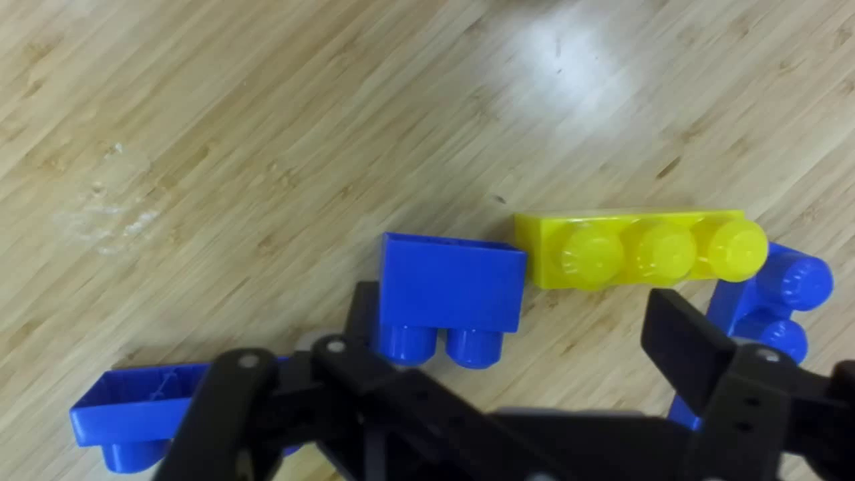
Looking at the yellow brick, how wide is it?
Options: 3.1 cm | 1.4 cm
3.1 cm
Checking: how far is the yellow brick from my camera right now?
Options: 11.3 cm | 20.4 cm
20.4 cm
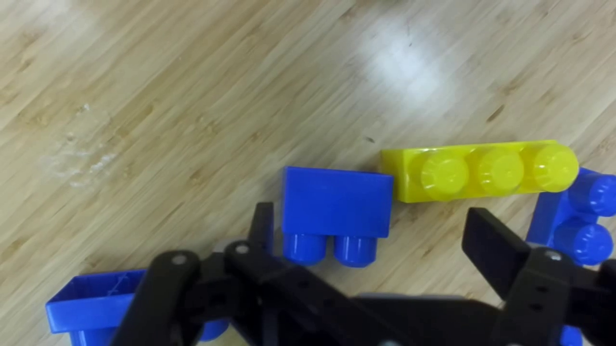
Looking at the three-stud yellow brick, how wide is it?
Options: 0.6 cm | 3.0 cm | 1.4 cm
3.0 cm
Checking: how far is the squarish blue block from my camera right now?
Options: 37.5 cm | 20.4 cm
20.4 cm
